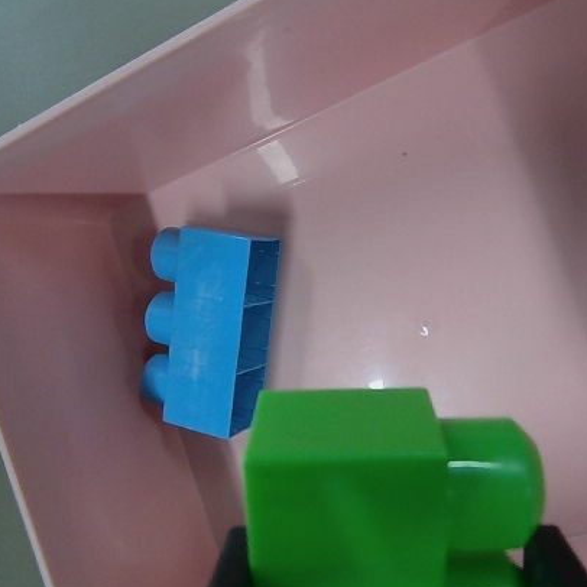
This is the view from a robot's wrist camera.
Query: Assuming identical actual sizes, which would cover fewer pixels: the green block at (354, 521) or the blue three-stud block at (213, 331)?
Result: The blue three-stud block.
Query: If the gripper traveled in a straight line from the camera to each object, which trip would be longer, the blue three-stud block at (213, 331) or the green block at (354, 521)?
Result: The blue three-stud block.
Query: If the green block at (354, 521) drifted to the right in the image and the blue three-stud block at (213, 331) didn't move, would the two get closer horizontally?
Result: No.
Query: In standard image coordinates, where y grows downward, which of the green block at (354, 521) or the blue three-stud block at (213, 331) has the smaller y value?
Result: The blue three-stud block.
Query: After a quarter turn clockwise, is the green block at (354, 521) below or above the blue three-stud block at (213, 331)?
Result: Below.
